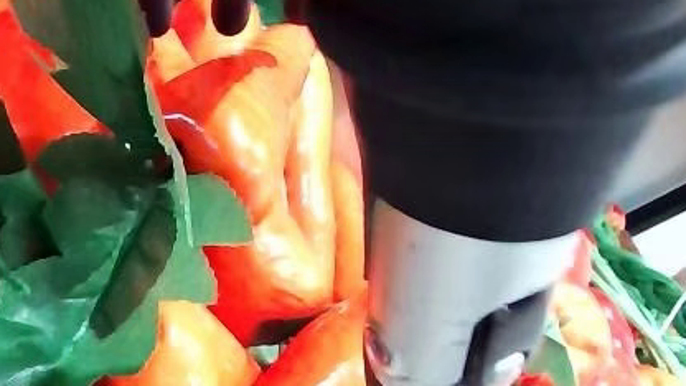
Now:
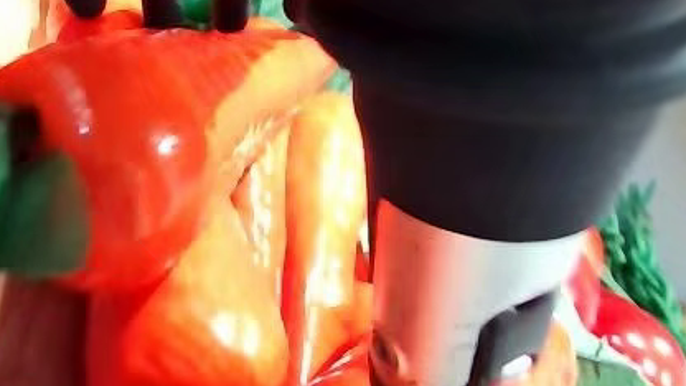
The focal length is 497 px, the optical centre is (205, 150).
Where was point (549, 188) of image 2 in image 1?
on the gripper
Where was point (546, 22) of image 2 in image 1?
on the gripper
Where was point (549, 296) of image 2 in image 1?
on the gripper
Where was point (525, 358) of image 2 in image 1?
on the gripper
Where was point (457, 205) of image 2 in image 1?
on the gripper
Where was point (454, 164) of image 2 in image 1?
on the gripper
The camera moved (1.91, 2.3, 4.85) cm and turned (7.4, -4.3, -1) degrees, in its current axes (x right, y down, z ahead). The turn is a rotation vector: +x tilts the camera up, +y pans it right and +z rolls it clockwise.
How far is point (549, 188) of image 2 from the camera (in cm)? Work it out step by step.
Same point in image 1: it moves with the camera, so can't triangulate
Estimated depth ≈ 6.1 cm
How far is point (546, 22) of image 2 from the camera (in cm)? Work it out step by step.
Same point in image 1: it moves with the camera, so can't triangulate
Estimated depth ≈ 5.0 cm
